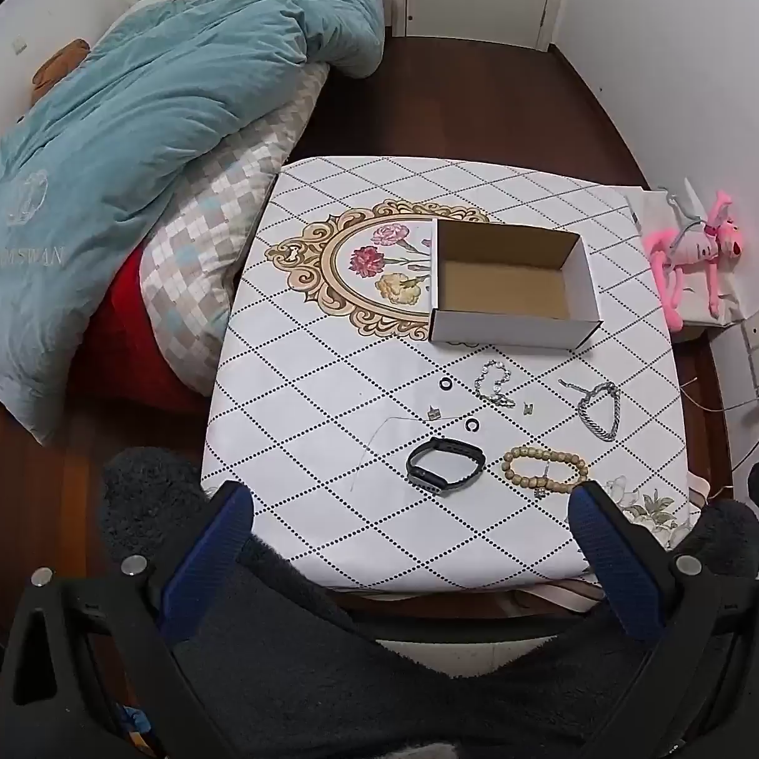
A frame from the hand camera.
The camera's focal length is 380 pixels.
Find the true width of the black wristwatch at (x=423, y=478). (Unit: inches) No need to be exact.
about 3 inches

For this image, determine the depth of the white diamond-patterned cloth at (x=330, y=373). (Unit: inches) No need to be exact.
about 16 inches

Report the point-to-point distance between the black wristwatch at (x=423, y=478) and the white diamond-patterned cloth at (x=330, y=373). (Unit: inches) No need to be exact.
about 6 inches

